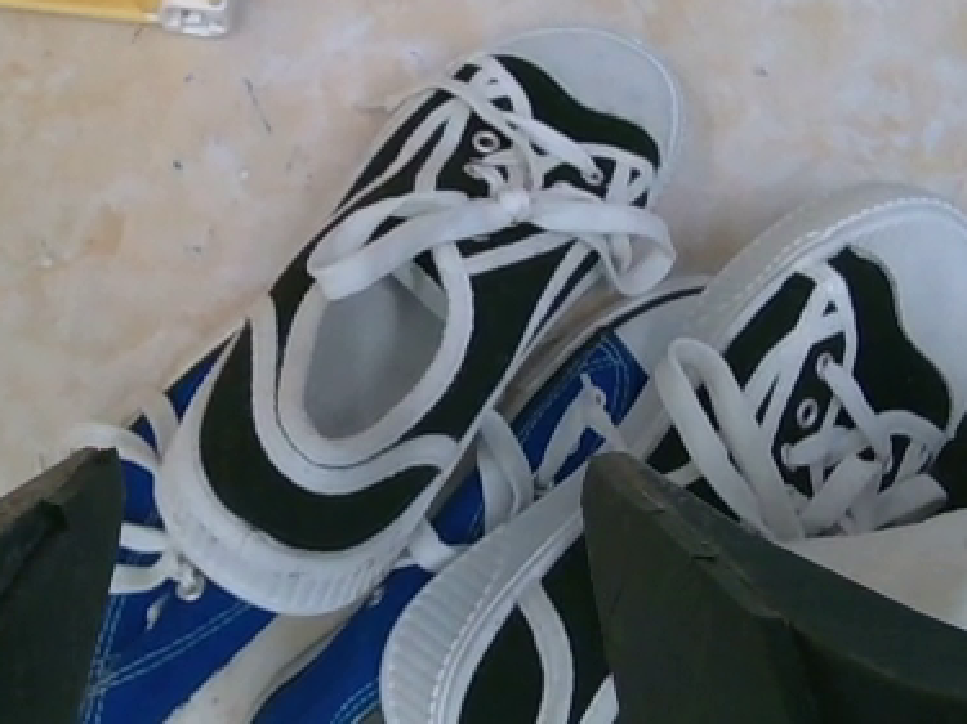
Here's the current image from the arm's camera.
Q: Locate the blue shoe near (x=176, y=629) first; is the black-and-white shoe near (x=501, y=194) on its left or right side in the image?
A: Right.
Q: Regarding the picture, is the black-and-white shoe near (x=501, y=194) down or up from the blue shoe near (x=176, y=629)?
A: Up.
